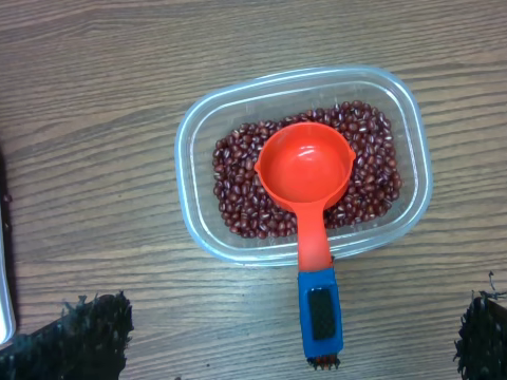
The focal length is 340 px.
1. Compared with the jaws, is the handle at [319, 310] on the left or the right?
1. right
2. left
1. right
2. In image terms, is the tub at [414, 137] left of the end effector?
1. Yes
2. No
2. No
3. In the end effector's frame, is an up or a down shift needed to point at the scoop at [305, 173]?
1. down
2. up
1. down
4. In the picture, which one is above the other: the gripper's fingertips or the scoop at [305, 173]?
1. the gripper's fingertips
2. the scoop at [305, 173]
2. the scoop at [305, 173]
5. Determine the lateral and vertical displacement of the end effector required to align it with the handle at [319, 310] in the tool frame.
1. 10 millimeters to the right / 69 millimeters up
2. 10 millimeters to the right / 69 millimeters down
2. 10 millimeters to the right / 69 millimeters down
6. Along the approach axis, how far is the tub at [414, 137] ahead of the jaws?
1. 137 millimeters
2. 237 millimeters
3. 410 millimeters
1. 137 millimeters
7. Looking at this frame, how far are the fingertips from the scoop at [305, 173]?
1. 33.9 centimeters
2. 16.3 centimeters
2. 16.3 centimeters
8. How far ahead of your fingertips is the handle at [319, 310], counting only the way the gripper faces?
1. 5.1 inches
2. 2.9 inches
2. 2.9 inches
